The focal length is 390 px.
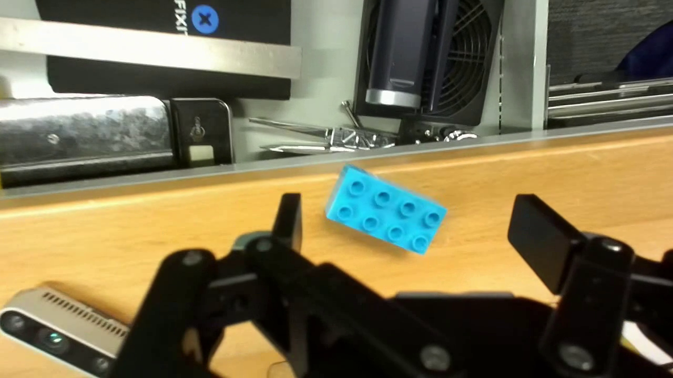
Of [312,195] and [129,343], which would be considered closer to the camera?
[129,343]

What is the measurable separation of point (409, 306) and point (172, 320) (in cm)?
5.4

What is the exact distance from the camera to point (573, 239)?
4.91 inches

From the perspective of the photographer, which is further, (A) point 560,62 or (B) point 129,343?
(A) point 560,62

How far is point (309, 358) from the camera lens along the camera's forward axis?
90 mm

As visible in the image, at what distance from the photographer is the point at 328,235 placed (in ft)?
0.800

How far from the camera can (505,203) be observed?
0.246 metres

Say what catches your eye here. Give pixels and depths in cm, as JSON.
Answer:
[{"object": "block", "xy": [386, 210], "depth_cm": 22.3}]

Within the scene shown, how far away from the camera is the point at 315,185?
9.27 inches

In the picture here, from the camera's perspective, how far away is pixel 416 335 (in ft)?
0.236

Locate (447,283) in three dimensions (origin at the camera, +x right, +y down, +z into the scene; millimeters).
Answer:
(73, 63, 259)

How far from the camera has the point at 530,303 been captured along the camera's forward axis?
0.310 ft

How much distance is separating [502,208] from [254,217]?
0.157 m

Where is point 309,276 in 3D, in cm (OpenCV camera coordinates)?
(-0.7, 2.1, 9.4)

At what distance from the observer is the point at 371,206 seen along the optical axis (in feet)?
0.728

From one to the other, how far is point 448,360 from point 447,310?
0.023 meters

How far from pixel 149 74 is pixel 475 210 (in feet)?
0.939

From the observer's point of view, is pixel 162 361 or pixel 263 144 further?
pixel 263 144
